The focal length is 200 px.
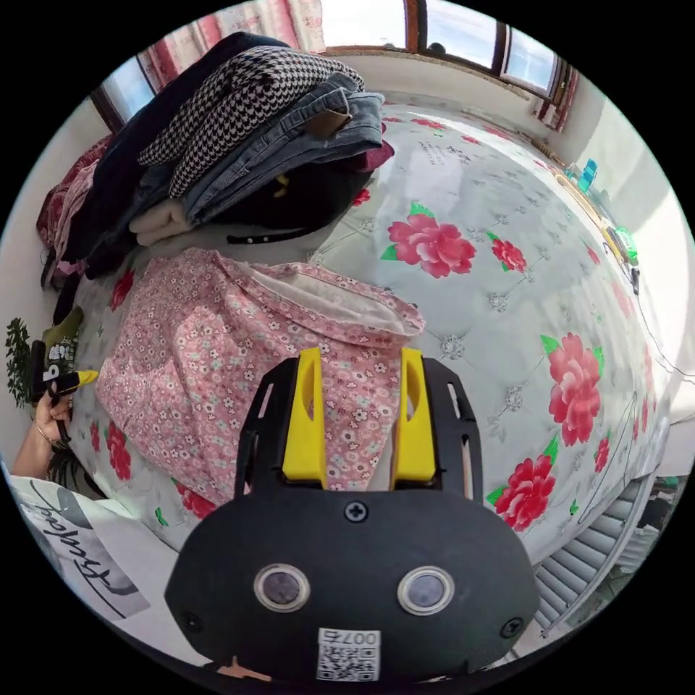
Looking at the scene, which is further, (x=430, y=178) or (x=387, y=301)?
(x=430, y=178)

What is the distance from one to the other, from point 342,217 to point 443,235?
0.171 m

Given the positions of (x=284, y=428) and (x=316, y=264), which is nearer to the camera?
(x=284, y=428)

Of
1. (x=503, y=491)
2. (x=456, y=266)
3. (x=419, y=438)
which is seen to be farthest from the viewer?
(x=456, y=266)

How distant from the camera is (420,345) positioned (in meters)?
0.238

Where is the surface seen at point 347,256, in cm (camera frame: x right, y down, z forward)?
(-0.3, -14.0, 27.4)

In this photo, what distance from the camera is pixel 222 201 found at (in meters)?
0.216

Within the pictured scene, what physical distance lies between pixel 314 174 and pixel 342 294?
0.168 meters

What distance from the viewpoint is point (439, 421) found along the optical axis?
7.2 cm

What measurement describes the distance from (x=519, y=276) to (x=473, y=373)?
20.8 cm

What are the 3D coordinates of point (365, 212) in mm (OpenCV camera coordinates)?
(28, -240, 297)

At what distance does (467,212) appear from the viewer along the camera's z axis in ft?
0.970

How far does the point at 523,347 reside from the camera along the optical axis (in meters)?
0.231

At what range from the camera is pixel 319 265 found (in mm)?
273

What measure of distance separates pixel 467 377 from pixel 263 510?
0.250 metres

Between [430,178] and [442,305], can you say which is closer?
[442,305]

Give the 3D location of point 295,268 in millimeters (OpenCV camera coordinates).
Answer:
(-68, -107, 239)

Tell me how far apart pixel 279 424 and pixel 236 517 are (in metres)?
0.039

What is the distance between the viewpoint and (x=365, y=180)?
0.276 meters

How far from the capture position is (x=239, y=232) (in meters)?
0.301

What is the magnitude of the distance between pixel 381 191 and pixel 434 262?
19.2 centimetres

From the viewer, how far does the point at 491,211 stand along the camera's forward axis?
298mm

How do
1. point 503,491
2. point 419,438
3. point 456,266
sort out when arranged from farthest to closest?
point 456,266, point 503,491, point 419,438
